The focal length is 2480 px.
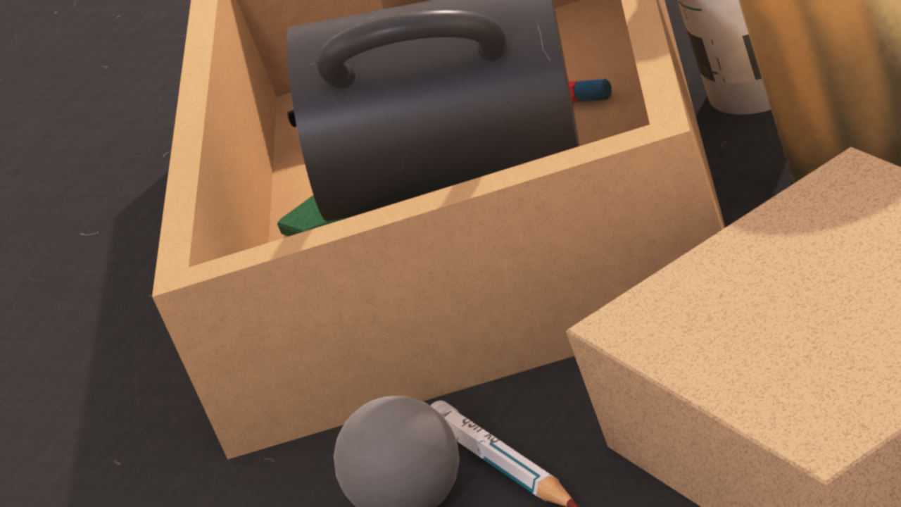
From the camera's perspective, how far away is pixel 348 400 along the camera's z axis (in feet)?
2.995

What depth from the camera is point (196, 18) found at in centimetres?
108.9

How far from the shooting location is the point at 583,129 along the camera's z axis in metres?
1.043

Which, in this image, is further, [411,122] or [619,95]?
[619,95]

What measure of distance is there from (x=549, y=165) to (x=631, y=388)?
4.14 inches

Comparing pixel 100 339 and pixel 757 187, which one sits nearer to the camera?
pixel 757 187

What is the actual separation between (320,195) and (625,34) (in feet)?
0.752

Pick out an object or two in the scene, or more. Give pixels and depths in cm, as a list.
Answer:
- mug [426, 98]: 91.3 cm
- pencil [504, 457]: 85.1 cm

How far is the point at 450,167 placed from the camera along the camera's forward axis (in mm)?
925

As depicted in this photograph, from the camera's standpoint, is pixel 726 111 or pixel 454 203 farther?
pixel 726 111

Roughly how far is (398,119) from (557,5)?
0.254m

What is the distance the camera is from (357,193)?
93.1 centimetres

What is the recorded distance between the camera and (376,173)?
924 mm

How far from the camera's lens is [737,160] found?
38.83 inches

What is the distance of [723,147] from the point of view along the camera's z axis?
0.999 meters

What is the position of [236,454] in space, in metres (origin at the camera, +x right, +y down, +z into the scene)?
(-0.080, 0.075, 0.923)

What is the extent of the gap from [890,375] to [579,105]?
0.341 m

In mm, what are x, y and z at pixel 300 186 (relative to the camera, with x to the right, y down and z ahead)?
(-65, -29, 1084)
